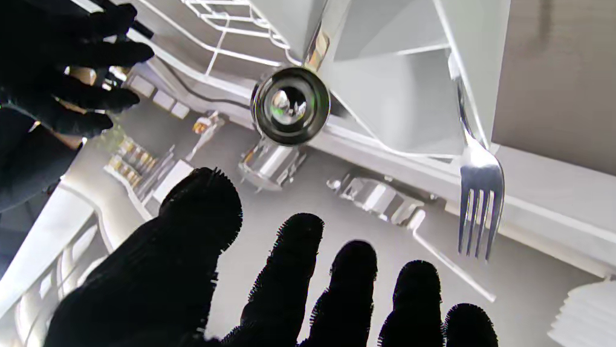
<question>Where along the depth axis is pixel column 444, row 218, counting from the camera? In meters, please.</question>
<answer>That's 0.39 m.</answer>
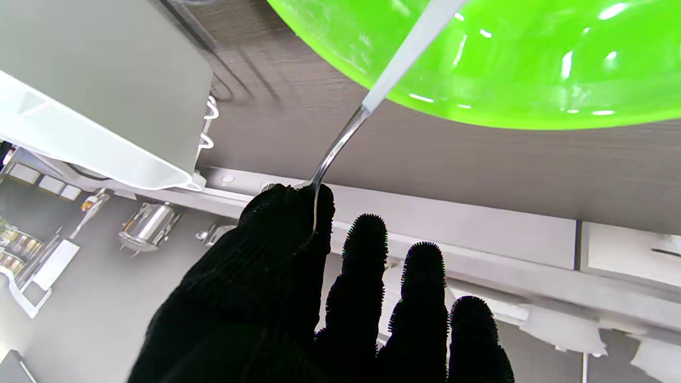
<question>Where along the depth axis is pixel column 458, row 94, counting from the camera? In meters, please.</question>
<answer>That's 0.12 m.</answer>
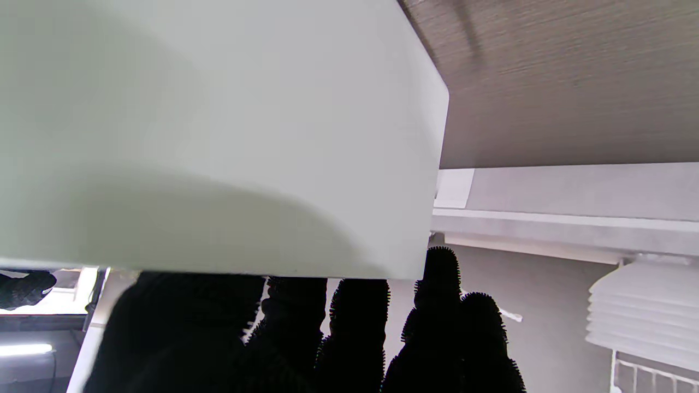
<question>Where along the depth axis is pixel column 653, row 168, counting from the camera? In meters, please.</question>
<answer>That's 0.27 m.</answer>
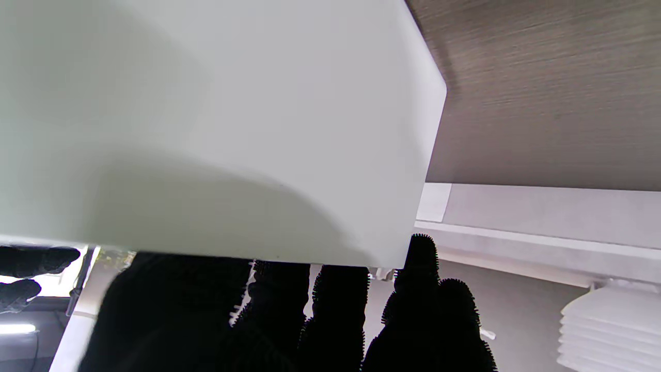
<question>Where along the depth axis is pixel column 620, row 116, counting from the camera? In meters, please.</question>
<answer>That's 0.18 m.</answer>
